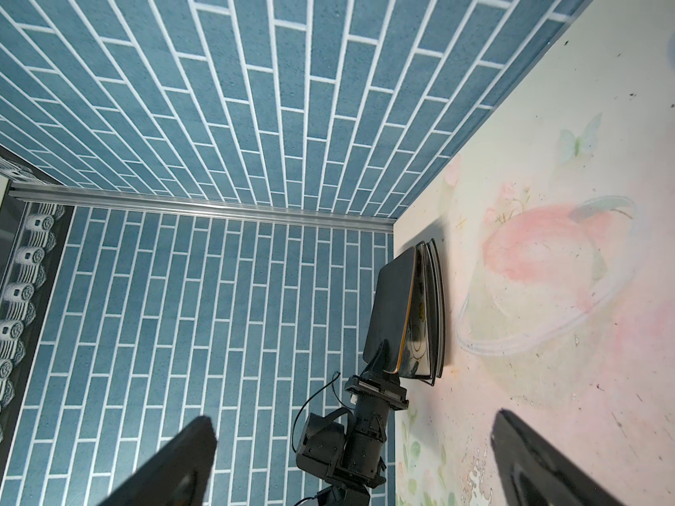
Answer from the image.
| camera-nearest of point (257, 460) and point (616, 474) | point (616, 474) |
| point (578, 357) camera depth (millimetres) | 240 |
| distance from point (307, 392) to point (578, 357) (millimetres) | 605 |
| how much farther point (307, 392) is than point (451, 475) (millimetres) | 291 |
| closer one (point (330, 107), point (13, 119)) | point (330, 107) |
